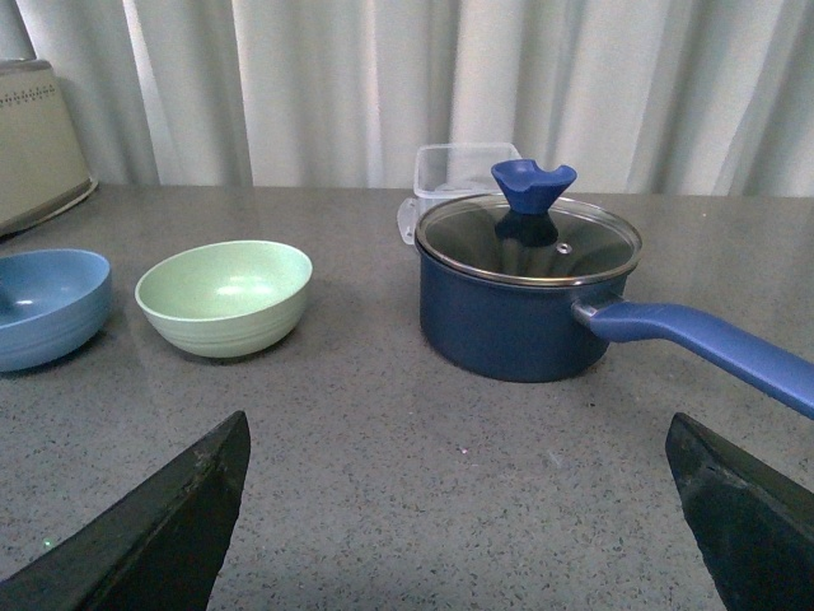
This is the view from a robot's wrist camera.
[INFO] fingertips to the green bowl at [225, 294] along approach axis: 32 cm
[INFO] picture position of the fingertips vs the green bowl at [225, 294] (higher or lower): Lower
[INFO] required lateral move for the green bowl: Left
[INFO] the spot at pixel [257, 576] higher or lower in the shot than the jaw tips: Lower
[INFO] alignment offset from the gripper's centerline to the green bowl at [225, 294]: Left 17 cm, down 14 cm
